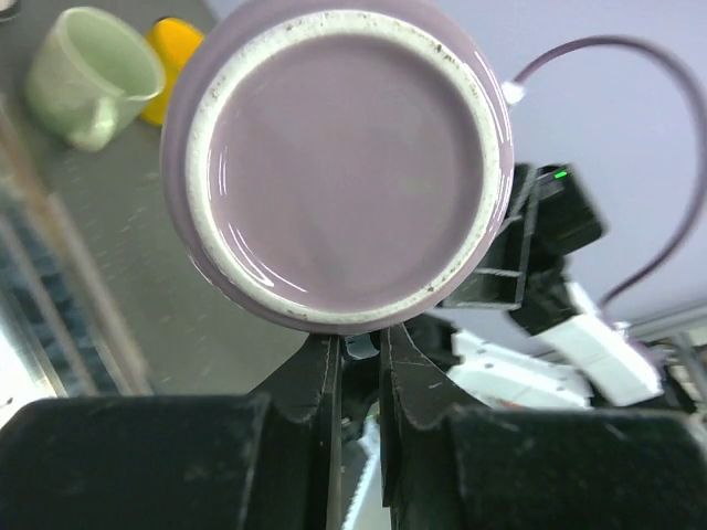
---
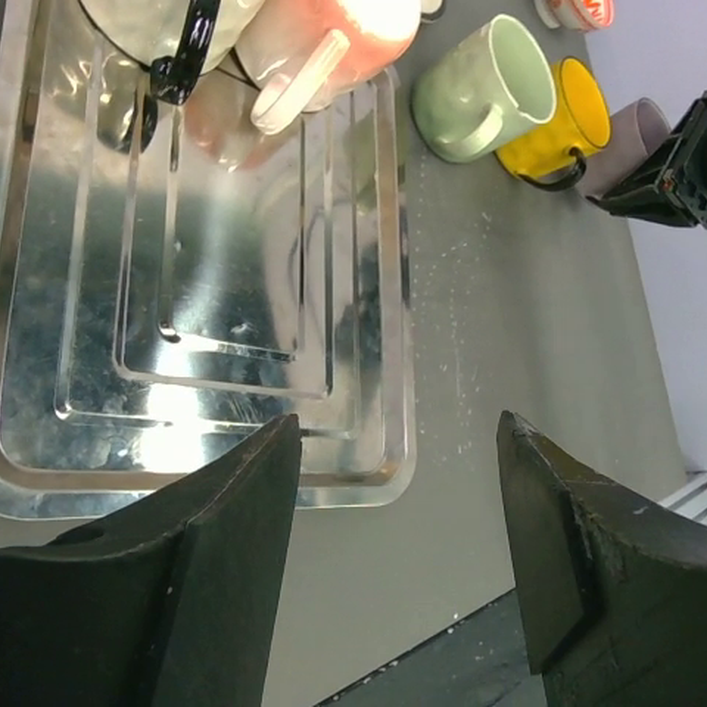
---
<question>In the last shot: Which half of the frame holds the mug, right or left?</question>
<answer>right</answer>
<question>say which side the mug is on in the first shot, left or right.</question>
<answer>left</answer>
